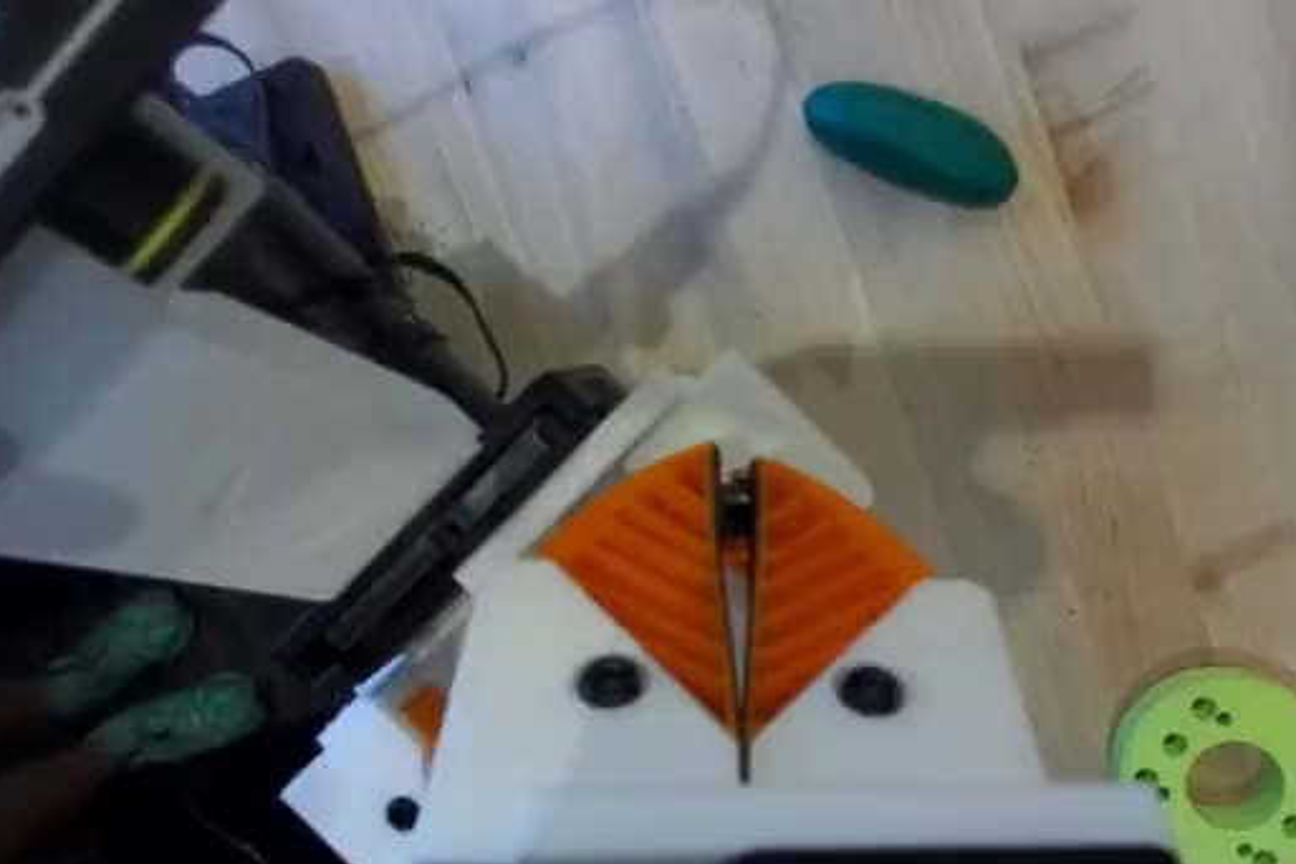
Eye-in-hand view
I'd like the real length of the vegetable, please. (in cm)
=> 9.1 cm
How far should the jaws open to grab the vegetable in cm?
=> 3.5 cm
